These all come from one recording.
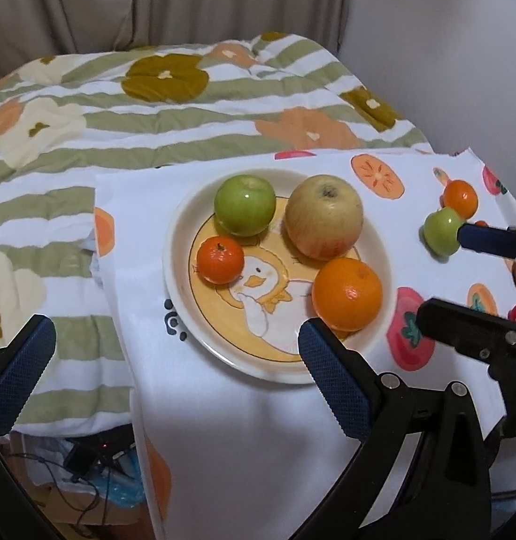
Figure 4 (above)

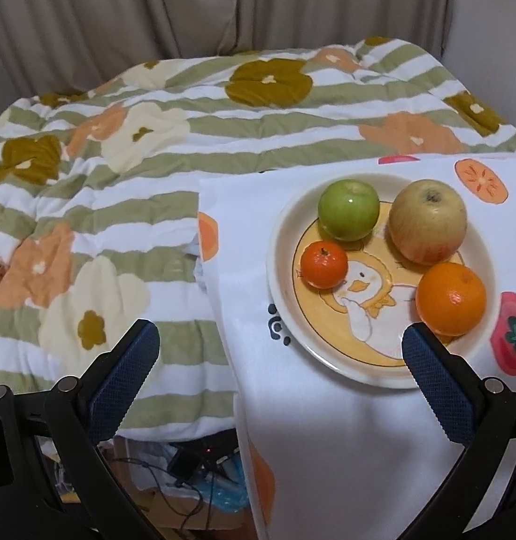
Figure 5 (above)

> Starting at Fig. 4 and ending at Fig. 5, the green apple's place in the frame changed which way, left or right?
Right.
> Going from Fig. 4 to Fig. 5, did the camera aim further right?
No.
